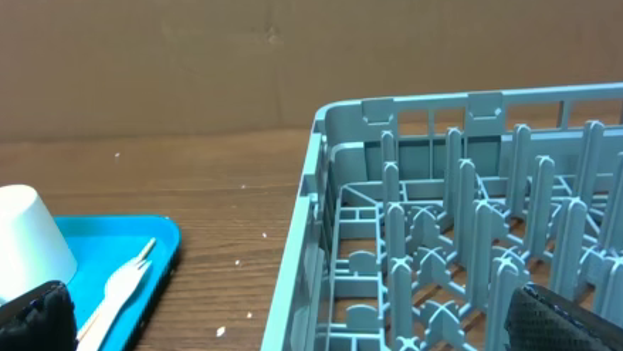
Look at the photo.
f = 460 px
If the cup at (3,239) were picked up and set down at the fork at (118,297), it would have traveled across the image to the right.
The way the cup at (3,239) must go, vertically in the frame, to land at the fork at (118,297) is down.
